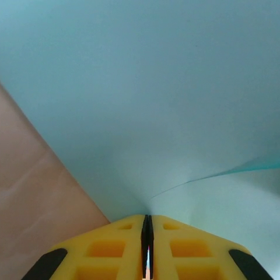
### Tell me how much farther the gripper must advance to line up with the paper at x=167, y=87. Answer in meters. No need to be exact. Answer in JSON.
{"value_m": 0.03}

